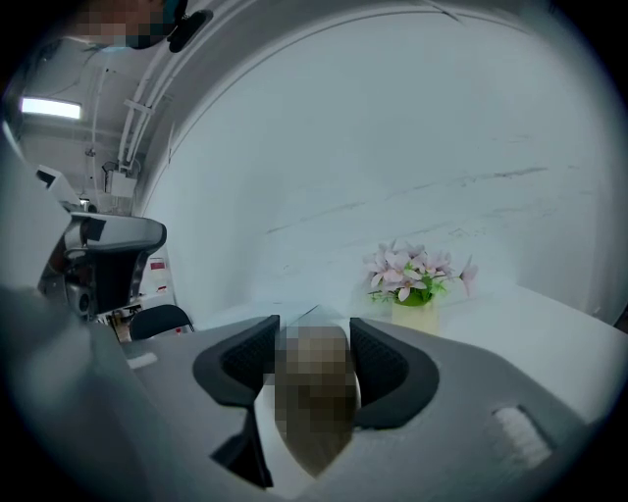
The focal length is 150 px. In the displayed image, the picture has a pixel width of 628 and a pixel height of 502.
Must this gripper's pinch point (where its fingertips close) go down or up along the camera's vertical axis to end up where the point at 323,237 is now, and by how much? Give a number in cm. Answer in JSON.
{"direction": "up", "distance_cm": 8.3}

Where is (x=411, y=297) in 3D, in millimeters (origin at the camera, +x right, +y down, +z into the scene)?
(173, 88, 230)

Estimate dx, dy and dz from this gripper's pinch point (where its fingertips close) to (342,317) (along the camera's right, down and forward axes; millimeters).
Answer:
(90, 148, 298)

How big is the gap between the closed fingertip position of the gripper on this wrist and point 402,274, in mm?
201

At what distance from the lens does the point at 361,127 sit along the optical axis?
0.354 meters

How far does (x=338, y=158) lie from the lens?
0.389 meters

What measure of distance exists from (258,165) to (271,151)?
0.073m

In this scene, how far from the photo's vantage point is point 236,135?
0.560m

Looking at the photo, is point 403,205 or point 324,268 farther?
point 324,268

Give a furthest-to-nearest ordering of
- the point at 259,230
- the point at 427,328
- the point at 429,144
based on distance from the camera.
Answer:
1. the point at 259,230
2. the point at 429,144
3. the point at 427,328

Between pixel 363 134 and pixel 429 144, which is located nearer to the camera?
pixel 429 144

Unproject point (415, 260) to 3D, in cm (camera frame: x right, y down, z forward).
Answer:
(20.0, 2.4, 25.9)

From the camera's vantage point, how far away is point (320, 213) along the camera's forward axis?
1.382ft

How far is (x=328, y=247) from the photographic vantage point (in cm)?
41.6

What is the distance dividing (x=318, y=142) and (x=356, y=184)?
7.64 inches

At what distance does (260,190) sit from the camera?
0.510m

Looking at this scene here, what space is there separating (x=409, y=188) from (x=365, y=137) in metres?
0.193

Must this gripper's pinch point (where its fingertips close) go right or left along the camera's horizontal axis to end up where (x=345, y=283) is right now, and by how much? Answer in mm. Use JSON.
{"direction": "right", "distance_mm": 94}

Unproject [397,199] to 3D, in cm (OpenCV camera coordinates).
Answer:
(21.0, -12.2, 33.5)

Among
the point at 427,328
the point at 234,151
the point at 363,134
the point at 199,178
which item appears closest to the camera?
the point at 427,328

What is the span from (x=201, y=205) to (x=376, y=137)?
34.48 inches

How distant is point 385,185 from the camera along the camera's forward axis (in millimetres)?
345

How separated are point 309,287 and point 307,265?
70 mm

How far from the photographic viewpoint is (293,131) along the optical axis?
0.442m

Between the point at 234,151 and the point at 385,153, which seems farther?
the point at 234,151

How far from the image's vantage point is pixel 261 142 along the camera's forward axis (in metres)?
0.501

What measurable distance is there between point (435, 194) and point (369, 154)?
20.2 cm
